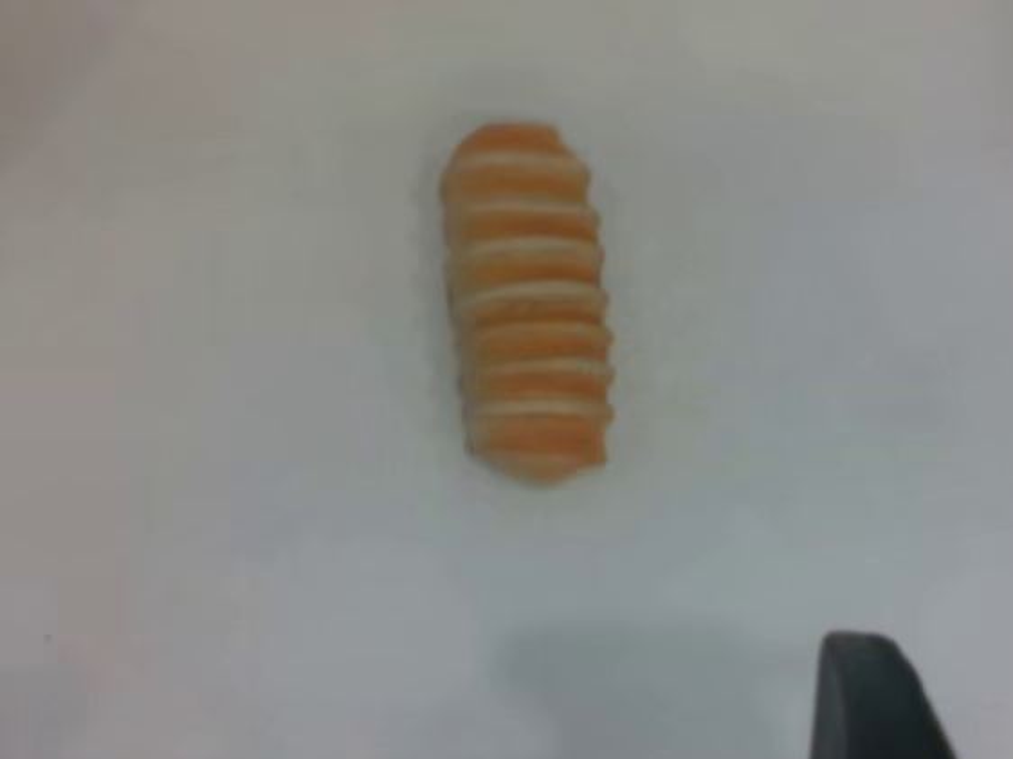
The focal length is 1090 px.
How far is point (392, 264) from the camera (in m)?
0.453
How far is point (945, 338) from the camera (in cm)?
47.7
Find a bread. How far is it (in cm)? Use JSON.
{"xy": [523, 269], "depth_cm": 41.5}
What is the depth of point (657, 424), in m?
0.453
